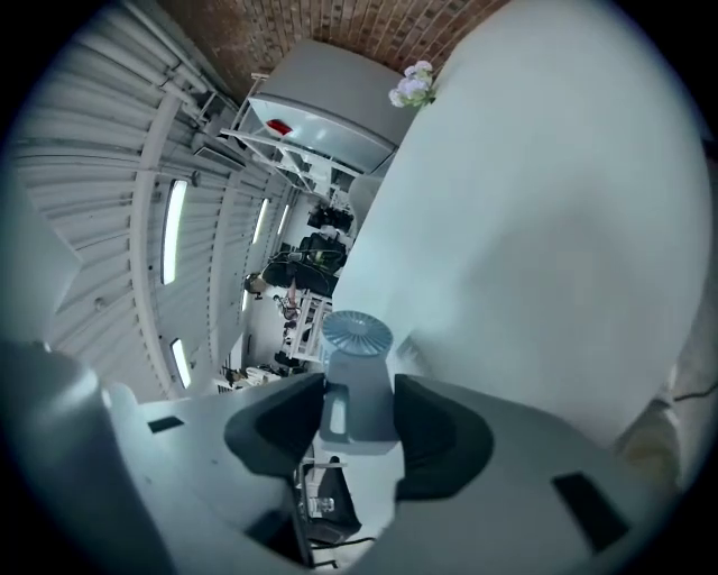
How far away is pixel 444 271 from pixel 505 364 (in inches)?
4.07

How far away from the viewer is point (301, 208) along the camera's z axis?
5.357 m

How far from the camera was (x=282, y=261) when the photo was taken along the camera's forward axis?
5.420 ft

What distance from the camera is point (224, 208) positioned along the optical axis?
8.584ft

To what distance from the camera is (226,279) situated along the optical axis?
12.214 feet

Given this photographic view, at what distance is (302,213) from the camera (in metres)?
5.374

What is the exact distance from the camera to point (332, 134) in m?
0.768

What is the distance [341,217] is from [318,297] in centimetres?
449.4

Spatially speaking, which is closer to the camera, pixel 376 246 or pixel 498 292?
pixel 498 292

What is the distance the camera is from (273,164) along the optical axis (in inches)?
70.27

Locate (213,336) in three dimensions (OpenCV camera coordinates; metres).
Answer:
(-3.779, 1.178, 3.494)

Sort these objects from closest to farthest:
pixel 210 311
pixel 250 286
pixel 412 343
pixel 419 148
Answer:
pixel 412 343, pixel 419 148, pixel 250 286, pixel 210 311

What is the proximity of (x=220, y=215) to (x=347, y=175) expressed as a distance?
265.6 centimetres

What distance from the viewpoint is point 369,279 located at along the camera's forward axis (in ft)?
1.141

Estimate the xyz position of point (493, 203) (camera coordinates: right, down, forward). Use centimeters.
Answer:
(12.1, -7.9, 12.1)

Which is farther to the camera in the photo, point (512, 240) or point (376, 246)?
point (376, 246)

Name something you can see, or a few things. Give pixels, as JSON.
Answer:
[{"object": "white desk", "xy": [561, 226]}, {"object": "grey cabinet", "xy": [327, 113]}, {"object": "small grey fan", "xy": [357, 376]}]

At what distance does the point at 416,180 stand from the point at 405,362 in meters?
0.308
